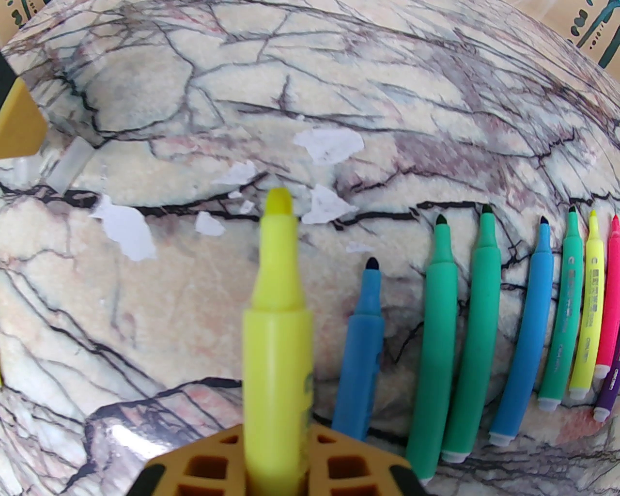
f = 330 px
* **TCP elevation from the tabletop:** 3.7 cm
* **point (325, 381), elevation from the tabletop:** 0.0 cm
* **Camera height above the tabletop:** 13.7 cm
